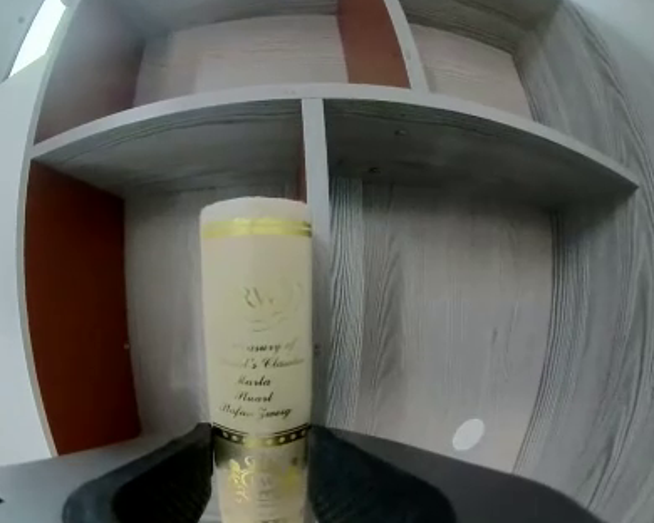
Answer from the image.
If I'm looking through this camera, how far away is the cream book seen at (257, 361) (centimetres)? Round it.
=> 8 centimetres
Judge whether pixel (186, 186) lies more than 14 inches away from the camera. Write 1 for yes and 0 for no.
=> 0
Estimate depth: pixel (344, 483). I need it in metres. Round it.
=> 0.06 metres
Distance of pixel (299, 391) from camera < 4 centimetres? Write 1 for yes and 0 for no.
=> 0
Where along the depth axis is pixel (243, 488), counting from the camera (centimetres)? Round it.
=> 7 centimetres
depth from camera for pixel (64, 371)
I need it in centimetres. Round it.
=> 13 centimetres
